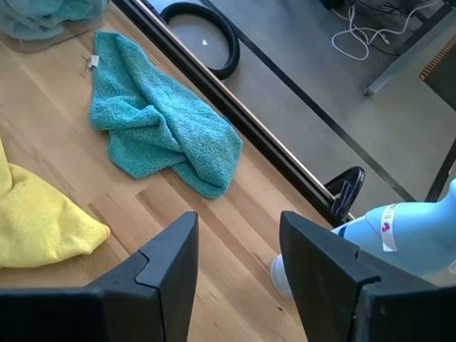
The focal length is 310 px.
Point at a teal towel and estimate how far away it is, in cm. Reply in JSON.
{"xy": [161, 120], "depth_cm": 36.6}
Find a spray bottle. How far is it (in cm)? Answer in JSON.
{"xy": [423, 228], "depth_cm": 20.9}
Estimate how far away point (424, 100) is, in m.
2.386
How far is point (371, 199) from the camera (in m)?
1.716
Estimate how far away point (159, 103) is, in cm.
40.0
